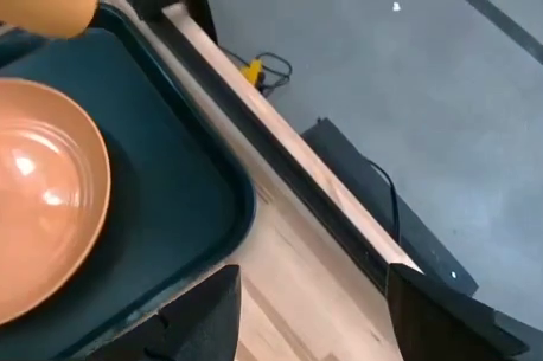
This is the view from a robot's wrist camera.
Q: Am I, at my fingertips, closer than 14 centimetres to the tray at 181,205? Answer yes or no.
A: no
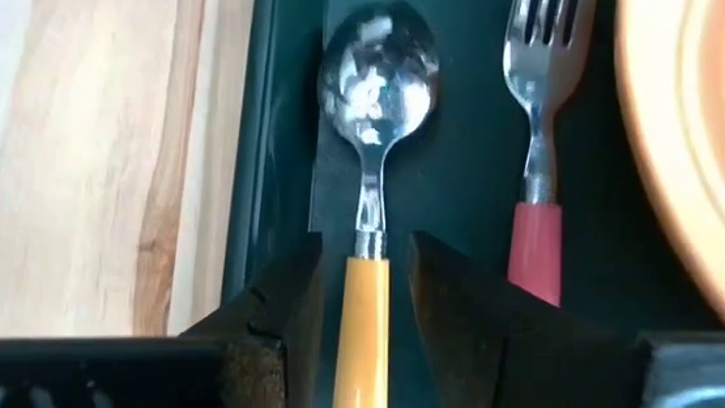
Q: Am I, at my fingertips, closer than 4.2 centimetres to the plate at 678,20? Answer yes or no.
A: no
